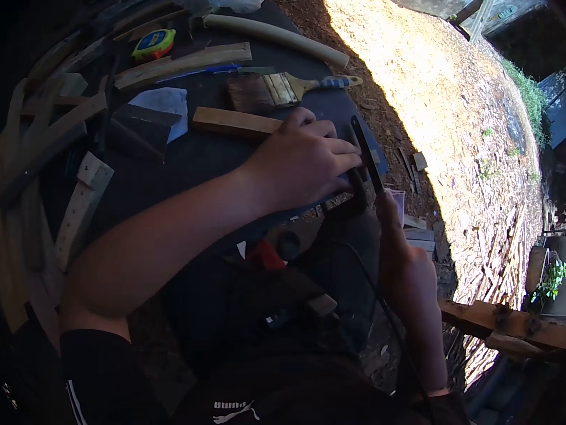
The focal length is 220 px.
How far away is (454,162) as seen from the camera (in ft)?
4.17

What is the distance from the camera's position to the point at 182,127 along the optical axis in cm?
24.0

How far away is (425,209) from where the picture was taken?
45.99 inches

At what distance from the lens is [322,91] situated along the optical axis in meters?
0.29

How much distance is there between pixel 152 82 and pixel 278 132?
0.696 feet

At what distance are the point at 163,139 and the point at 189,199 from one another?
0.09 m

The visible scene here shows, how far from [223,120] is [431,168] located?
143.6 cm

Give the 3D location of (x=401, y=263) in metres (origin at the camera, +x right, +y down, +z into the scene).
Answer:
(0.142, 0.061, 0.229)

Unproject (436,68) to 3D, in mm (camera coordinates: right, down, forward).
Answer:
(1373, -1314, 1265)

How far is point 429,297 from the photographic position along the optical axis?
0.21m

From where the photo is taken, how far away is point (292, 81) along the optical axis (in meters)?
0.27

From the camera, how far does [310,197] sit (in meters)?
0.23

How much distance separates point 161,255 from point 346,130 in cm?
29.4

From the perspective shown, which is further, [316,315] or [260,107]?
[316,315]

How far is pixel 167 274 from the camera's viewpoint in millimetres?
199

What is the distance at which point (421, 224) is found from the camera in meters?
0.68

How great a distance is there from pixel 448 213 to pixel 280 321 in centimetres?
152.1

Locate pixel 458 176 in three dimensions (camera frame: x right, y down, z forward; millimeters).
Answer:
(1378, -294, 1292)

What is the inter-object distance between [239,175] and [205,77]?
18.2cm
